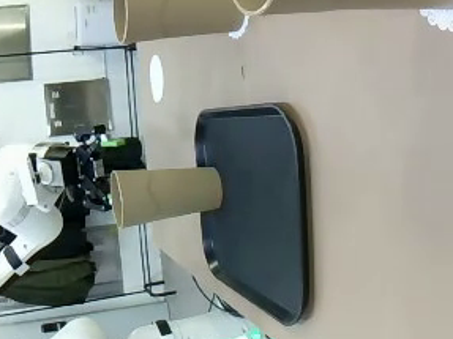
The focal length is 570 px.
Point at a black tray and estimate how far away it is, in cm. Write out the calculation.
Pixel: (258, 234)
Edge pixels: (246, 107), (261, 307)
Size in pixels = sqrt((261 - 246)^2 + (307 - 107)^2) = 201 px
Physical size ≈ 26.4 cm
Depth = focal length * physical size / size in pixels = 570 * 26.4 / 201 = 74.9 cm
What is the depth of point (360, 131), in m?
0.502
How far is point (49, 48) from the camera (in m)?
4.402
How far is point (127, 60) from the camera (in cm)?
458.7
